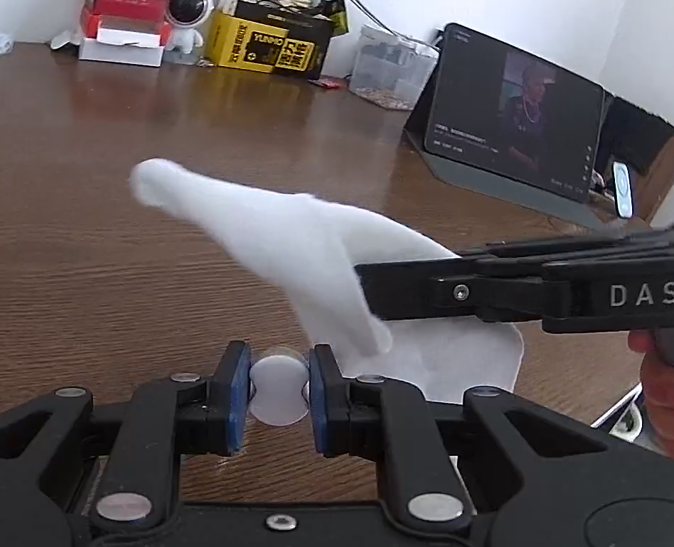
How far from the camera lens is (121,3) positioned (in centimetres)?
59.9

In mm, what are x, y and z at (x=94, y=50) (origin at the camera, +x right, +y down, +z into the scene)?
(-318, -295, 608)

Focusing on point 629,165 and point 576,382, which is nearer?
point 576,382

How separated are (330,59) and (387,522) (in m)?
0.939

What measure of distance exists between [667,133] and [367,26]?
3.127 ft

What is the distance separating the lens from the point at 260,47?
31.02 inches

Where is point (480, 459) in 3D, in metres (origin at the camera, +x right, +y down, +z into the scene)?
(0.026, 0.033, 0.088)

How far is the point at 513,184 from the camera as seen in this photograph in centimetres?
69.9

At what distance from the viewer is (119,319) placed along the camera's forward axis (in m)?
0.250

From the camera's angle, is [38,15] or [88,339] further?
[38,15]

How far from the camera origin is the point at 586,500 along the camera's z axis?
0.202 ft

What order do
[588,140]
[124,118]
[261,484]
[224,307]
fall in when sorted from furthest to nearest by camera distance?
[588,140], [124,118], [224,307], [261,484]

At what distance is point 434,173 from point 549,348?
12.30 inches

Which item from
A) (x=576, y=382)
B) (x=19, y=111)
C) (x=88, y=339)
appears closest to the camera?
(x=88, y=339)

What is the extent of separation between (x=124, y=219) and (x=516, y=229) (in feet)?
1.318

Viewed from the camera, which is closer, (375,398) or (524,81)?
(375,398)

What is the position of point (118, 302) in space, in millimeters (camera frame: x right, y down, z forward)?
(-113, 16, 260)

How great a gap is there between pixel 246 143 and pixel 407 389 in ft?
1.477

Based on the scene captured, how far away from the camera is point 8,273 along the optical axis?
0.244 meters

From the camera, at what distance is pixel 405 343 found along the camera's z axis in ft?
0.536

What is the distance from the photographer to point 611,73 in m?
1.424

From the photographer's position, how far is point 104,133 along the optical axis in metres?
0.431

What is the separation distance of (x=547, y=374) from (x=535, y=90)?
0.516 metres
